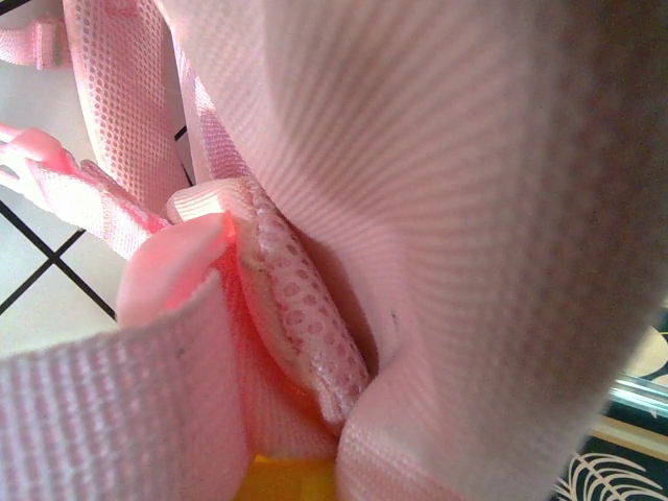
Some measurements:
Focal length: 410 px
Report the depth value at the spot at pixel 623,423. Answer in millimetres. Its depth is about 723 millimetres.
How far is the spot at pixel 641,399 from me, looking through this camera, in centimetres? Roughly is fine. Estimated at 70 centimetres.
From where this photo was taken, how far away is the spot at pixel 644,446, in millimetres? Somewhere near 690 millimetres.
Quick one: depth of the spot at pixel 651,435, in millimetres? Looks like 696 millimetres.
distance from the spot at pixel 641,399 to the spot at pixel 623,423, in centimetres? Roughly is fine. Approximately 5 centimetres.
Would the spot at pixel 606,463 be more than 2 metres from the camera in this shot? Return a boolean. false
